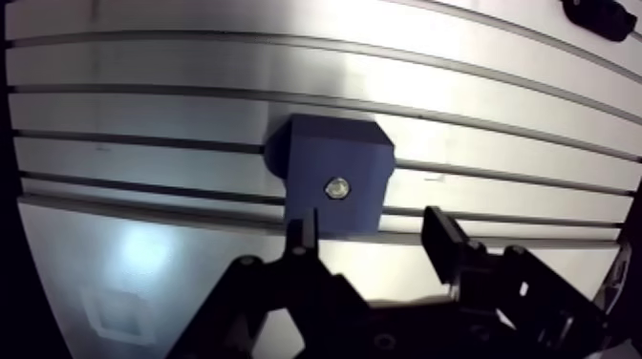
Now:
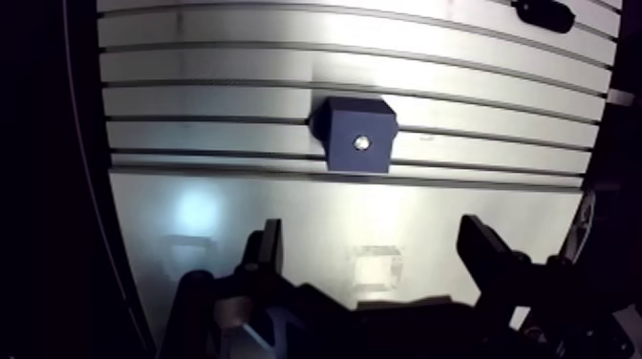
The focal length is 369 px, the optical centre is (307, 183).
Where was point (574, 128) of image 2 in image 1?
[619, 167]
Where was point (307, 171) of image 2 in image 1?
[261, 219]
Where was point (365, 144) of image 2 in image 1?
[342, 191]
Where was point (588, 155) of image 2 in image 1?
[629, 200]
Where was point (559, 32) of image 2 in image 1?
[611, 41]
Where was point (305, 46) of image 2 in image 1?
[264, 39]
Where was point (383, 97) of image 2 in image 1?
[376, 118]
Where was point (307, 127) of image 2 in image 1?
[261, 158]
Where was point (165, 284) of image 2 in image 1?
[94, 338]
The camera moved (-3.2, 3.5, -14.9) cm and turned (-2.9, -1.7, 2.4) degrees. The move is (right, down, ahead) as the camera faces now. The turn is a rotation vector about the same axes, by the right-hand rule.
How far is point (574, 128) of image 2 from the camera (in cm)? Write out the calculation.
Match in image 1: (619, 167)
Lens distortion: too large to triangulate
Estimated depth ≈ 48.1 cm
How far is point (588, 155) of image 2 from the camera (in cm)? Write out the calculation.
Match in image 1: (629, 200)
Lens distortion: too large to triangulate
Estimated depth ≈ 50.2 cm
